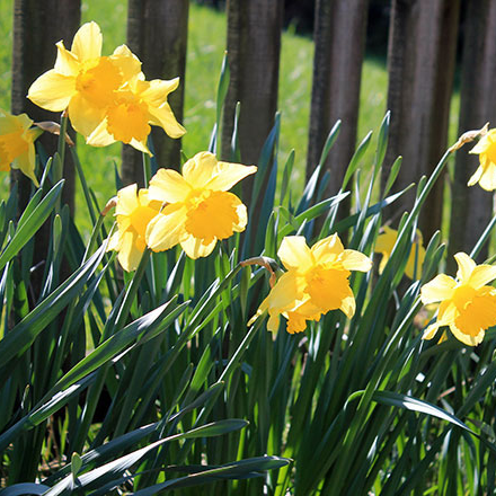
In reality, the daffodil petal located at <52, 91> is 0.04 metres wide.
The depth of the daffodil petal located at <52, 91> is 1.00 metres.
